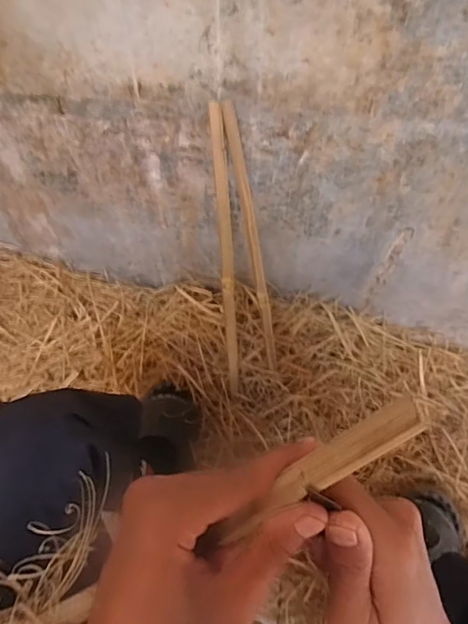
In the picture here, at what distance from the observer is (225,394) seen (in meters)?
0.891

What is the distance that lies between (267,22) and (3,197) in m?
0.578

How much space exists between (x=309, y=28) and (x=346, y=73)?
0.072 metres

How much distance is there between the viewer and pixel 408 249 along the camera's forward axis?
0.796 meters

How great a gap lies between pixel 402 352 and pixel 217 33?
0.707 m

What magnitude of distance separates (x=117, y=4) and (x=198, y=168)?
0.250 metres

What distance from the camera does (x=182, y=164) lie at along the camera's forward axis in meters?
0.703

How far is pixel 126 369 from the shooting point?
0.995m

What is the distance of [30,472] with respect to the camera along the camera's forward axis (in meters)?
0.440

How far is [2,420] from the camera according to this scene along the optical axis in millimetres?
444

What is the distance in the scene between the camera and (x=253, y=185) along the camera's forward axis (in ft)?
2.338

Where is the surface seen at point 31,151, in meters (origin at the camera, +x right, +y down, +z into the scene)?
(-0.322, -0.256, 0.723)

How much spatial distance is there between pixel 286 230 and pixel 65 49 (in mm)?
428

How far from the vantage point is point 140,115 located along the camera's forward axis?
636 millimetres

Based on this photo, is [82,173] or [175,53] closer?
[175,53]

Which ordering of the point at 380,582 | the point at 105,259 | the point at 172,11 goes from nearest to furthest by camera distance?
the point at 380,582 < the point at 172,11 < the point at 105,259

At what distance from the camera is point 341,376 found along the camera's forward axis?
0.909 meters

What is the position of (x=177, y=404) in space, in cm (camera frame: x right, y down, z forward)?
(-11.1, 18.0, 91.5)

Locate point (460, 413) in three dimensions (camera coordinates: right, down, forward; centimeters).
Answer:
(46.0, 20.4, 94.4)

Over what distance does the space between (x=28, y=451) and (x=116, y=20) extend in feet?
1.570

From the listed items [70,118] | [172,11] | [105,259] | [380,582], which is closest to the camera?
[380,582]

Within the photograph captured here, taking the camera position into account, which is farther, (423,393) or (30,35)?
(423,393)
